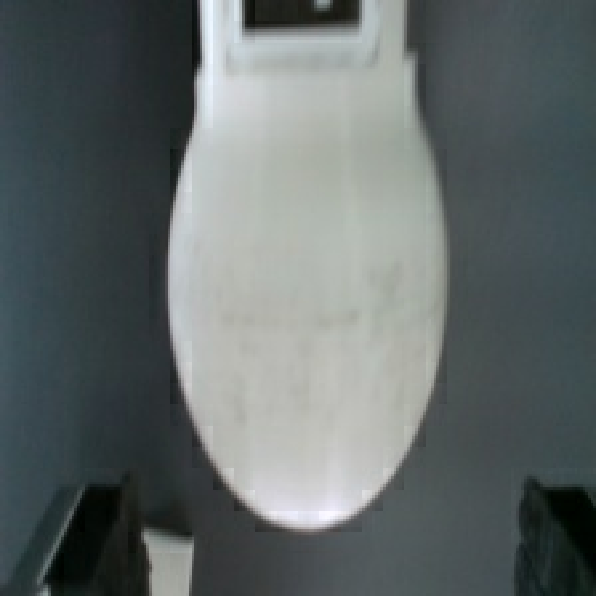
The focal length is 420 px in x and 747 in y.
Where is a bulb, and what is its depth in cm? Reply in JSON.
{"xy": [307, 256], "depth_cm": 6.8}
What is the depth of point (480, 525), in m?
0.162
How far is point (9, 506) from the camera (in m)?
0.138
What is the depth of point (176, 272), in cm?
7.7
